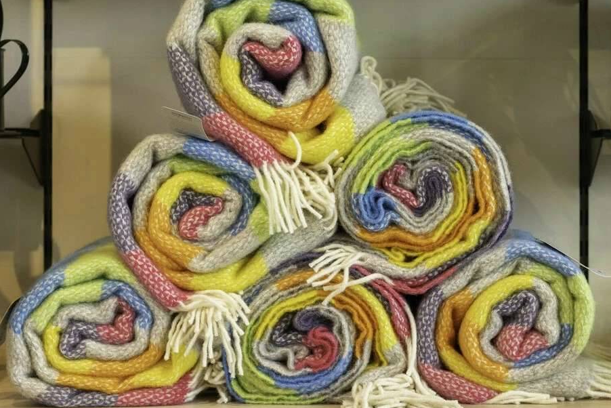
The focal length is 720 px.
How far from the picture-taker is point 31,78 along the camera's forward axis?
116 cm

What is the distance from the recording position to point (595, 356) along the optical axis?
40.0 inches

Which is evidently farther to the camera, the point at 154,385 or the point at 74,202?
the point at 74,202

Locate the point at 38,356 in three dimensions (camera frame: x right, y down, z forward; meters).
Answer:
(-0.32, 0.18, 0.86)

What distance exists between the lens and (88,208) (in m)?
1.18

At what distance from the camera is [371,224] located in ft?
2.91

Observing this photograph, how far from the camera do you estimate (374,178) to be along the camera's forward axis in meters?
0.89

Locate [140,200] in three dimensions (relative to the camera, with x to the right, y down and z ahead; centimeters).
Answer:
(-20, 0, 88)

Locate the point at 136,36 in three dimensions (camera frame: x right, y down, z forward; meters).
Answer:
(-0.27, -0.27, 1.16)

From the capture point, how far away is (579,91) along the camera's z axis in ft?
3.85

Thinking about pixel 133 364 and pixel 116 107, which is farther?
pixel 116 107

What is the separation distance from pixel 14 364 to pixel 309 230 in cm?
39

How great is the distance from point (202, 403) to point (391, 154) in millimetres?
391

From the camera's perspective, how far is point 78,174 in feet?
3.85

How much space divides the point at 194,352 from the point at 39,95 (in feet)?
1.75

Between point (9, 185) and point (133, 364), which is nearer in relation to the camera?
point (133, 364)

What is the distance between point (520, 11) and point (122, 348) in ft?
2.64

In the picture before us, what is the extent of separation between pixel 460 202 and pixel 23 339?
21.9 inches

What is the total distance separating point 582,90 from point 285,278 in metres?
0.61

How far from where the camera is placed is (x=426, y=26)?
3.83 feet

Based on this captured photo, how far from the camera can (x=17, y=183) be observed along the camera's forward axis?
1170 millimetres
